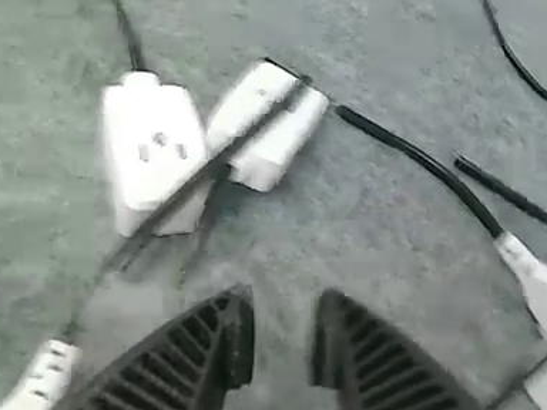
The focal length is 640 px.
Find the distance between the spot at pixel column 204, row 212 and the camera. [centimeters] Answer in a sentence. From the viewpoint of this photo, the spot at pixel column 204, row 212 is 19.2 centimeters away.
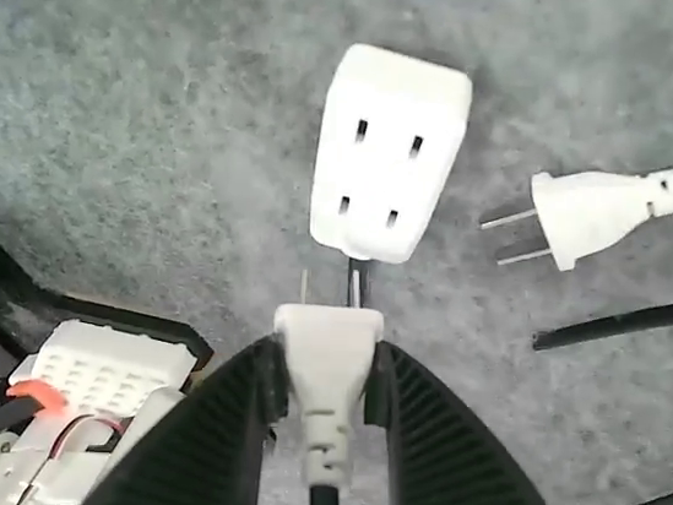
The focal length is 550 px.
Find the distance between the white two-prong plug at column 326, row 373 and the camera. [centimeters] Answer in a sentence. From the viewpoint of this photo, the white two-prong plug at column 326, row 373 is 13.2 centimeters away.
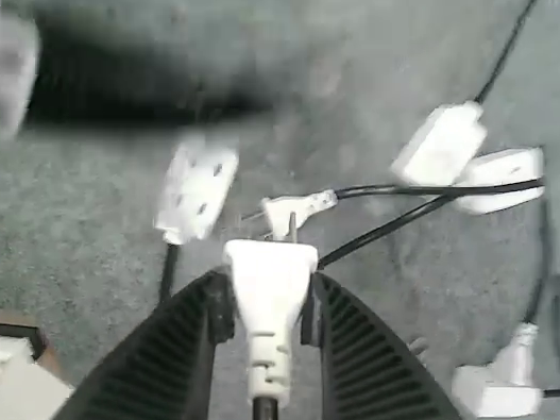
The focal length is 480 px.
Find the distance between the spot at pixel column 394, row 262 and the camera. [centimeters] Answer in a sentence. From the viewpoint of this photo, the spot at pixel column 394, row 262 is 29.0 centimeters away.
